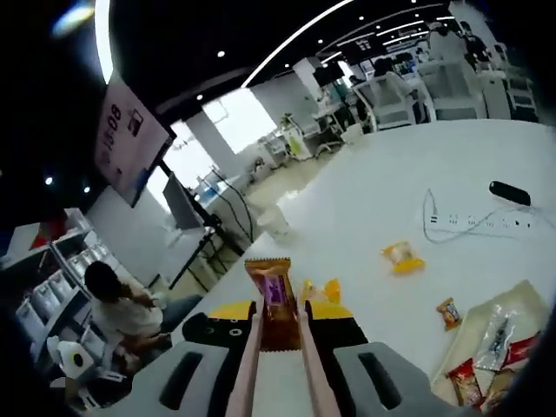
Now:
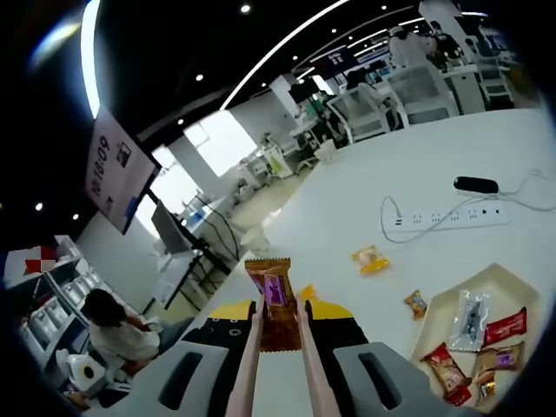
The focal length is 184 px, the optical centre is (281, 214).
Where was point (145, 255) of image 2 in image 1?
[155, 229]
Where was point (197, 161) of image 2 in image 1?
[215, 137]
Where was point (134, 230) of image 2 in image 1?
[144, 203]
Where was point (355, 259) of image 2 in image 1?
[386, 255]
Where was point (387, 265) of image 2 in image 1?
[421, 265]
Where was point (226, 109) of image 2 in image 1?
[247, 87]
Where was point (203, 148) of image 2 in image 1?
[221, 125]
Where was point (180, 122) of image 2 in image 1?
[199, 97]
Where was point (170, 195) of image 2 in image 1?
[185, 168]
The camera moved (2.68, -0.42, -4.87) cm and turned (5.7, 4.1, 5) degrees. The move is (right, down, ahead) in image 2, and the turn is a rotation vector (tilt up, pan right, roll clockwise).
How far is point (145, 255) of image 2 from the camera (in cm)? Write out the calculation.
Same point in image 1: (155, 229)
Lens distortion: too large to triangulate
Estimated depth ~ 320.7 cm
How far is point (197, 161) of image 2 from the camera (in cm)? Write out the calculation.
Same point in image 1: (215, 137)
Lens distortion: too large to triangulate
Estimated depth ~ 441.1 cm
